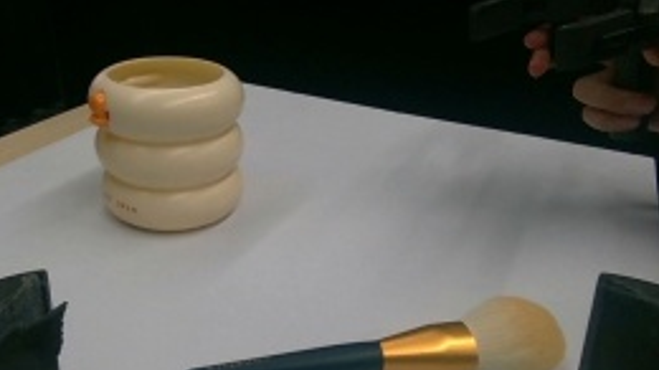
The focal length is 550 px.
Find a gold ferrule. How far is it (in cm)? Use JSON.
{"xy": [432, 350], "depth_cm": 26.9}
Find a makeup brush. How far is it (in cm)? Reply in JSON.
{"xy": [503, 345], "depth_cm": 26.4}
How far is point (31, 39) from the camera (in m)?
1.924
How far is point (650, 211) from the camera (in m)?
0.439
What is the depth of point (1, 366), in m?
0.069
